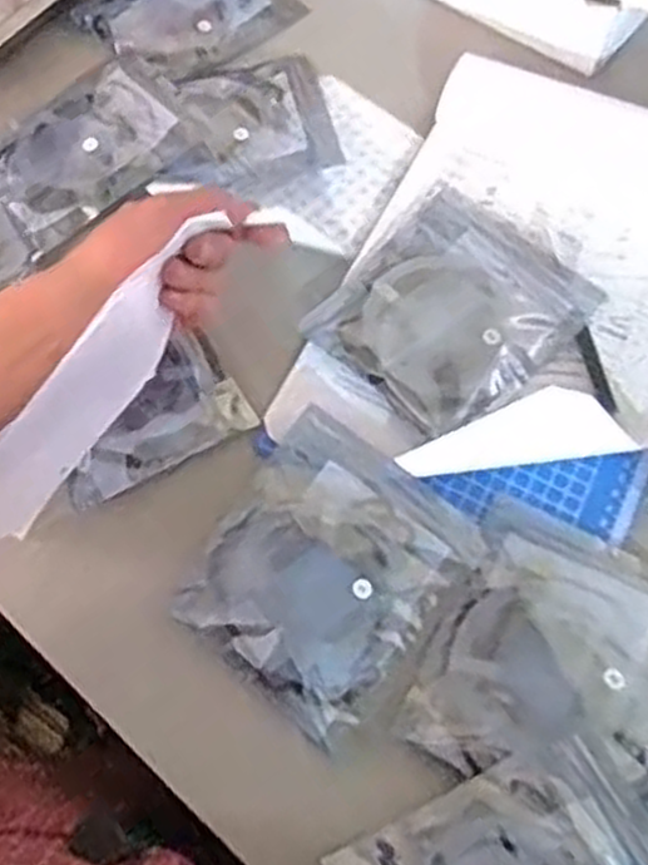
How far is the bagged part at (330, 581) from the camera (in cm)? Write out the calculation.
Edge pixels: (409, 477), (259, 689)
Real size ≈ 14.6 cm
Size in pixels = √((409 − 259)² + (689 − 477)²) = 260 px
Focal length ≈ 970 px
Distance = focal length × real size / size in pixels = 970 × 14.6 / 260 = 54.5 cm
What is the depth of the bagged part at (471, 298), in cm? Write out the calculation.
Edge pixels: (537, 243), (391, 411)
Real size ≈ 14.1 cm
Size in pixels = √((537 − 391)² + (411 − 243)²) = 223 px
Distance = focal length × real size / size in pixels = 970 × 14.1 / 223 = 61.3 cm
